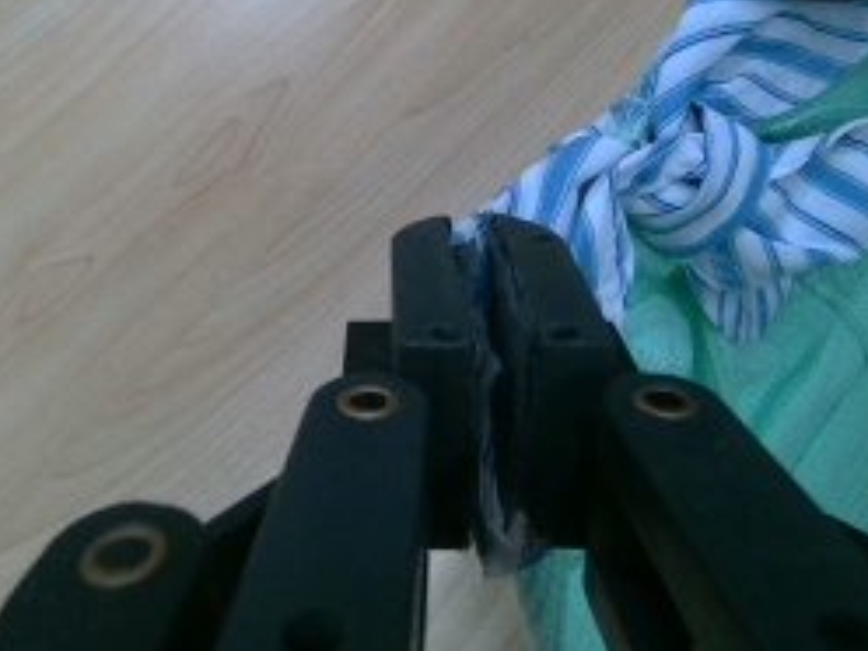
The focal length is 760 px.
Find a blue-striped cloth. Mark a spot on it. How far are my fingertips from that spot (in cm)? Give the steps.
Where the fingertips would meet: at (457, 288), depth ≈ 11.4 cm
Blue-striped cloth: at (761, 211), depth ≈ 11.7 cm
Forward = object depth − fingertip depth = 11.7 − 11.4 = 0.3 cm
Right of the fingertips ≈ 4.7 cm
Down from the fingertips ≈ -1.2 cm
Straight-line distance = √(forward² + right² + down²) = √(0.3² + 4.7² + (-1.2)²) = 4.9 cm
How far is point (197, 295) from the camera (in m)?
0.254
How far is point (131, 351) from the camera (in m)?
0.246
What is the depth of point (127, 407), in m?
0.237
